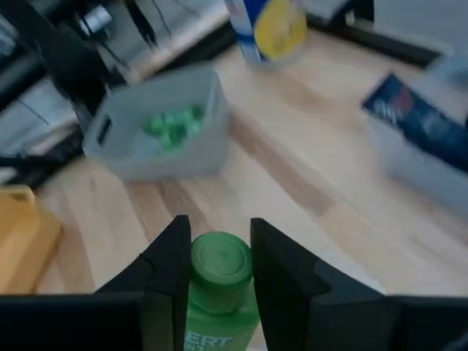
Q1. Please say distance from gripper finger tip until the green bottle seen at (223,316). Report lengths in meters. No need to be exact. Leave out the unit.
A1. 0.03

